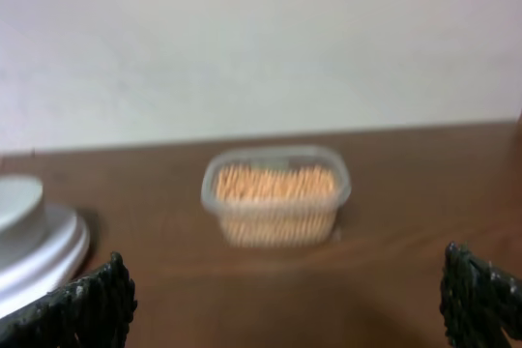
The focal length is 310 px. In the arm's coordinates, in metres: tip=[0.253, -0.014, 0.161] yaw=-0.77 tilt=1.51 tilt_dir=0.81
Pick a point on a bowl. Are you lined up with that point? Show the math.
Bowl: pixel (8, 196)
Where the gripper would land if lowered vertically: below the picture
Offset right in the picture ≈ -0.301 m
Offset up in the picture ≈ 0.215 m
Picture right, in the arm's axes = (cos(yaw), sin(yaw)) = (cos(-0.77), sin(-0.77)) = (0.718, -0.696)
Picture up, in the arm's axes = (-sin(yaw), cos(yaw)) = (0.696, 0.718)
Move = offset right × picture right + offset up × picture up = -0.301 × (0.718, -0.696) + 0.215 × (0.696, 0.718) = (-0.066, 0.364) m
Target = tip + move = (0.253, -0.014) + (-0.066, 0.364) = (0.187, 0.350) m
Length of the move = √((-0.066)² + 0.364²) = 0.370 m
Lined up (within 0.02 m)? 0.370 ≥ 0.02, so no
